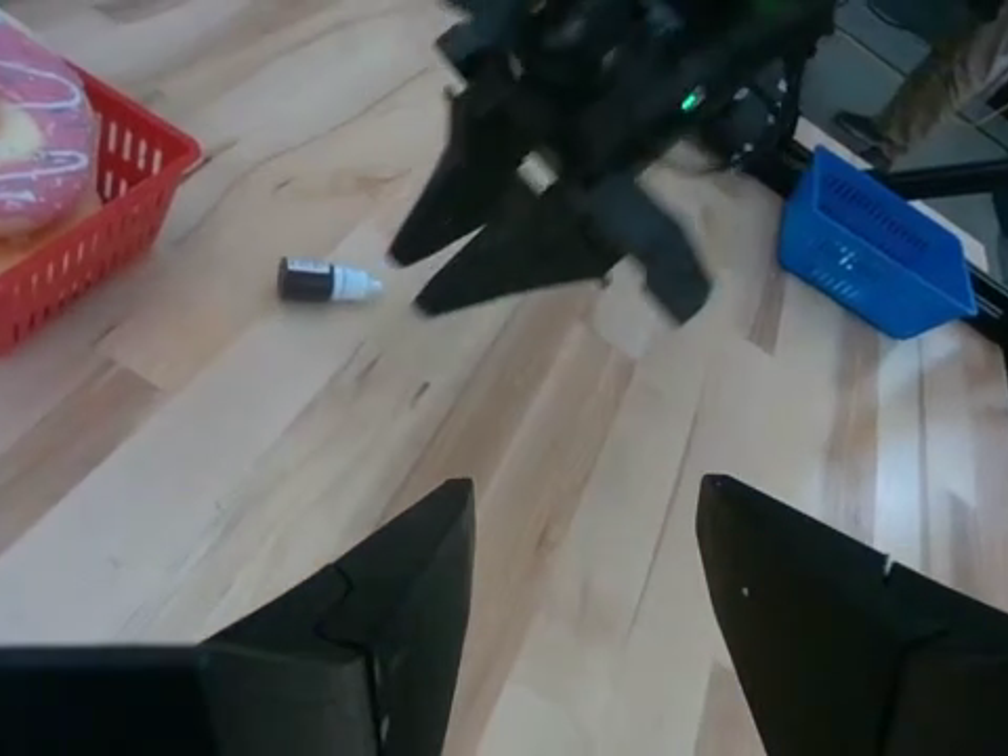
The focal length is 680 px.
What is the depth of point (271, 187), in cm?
36.6
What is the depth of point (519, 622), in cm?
28.8
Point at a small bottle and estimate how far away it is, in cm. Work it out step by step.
Location: (311, 282)
Edges: (278, 280), (379, 280)
Apparent size = 379 − 278 = 101 px
Real size ≈ 4.8 cm
Distance = focal length × real size / apparent size = 680 × 4.8 / 101 = 32.3 cm
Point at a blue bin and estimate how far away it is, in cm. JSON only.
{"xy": [868, 250], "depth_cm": 50.3}
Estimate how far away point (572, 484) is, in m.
0.339
